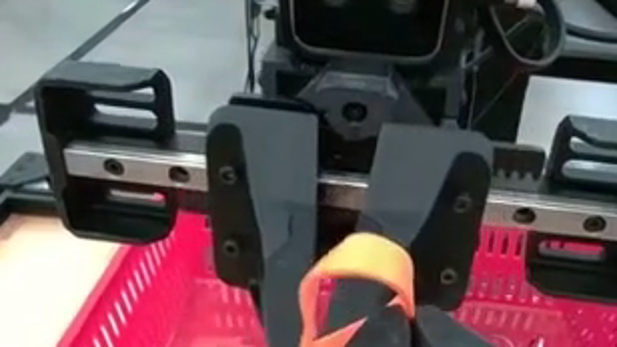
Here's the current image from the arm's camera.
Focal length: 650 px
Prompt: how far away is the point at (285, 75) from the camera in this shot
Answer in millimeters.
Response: About 186 millimeters

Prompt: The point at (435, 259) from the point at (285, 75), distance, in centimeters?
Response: About 6.7 centimeters

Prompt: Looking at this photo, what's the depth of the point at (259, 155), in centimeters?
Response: About 16.0 centimeters

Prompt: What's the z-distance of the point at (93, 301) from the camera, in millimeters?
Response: About 254 millimeters

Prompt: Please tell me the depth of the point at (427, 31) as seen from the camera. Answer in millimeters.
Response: About 180 millimeters

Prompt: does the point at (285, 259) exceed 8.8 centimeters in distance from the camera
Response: Yes

